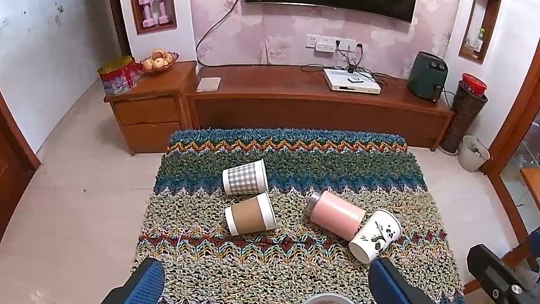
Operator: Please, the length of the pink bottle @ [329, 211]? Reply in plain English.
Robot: Lengthwise, the pink bottle @ [329, 211] comes in at around 4.2 inches.
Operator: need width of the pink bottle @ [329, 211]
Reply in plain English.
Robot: A grasp on the pink bottle @ [329, 211] requires a jaw opening of about 2.4 inches.
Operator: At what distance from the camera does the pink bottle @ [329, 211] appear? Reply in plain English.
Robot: Relative to the camera, the pink bottle @ [329, 211] sits at a depth of 17.6 inches.
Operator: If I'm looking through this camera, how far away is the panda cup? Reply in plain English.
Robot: In camera coordinates, the panda cup has a depth of 16.2 inches.
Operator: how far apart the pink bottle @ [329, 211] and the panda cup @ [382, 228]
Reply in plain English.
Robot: A straight line from the pink bottle @ [329, 211] to the panda cup @ [382, 228] would be 4.0 inches long.
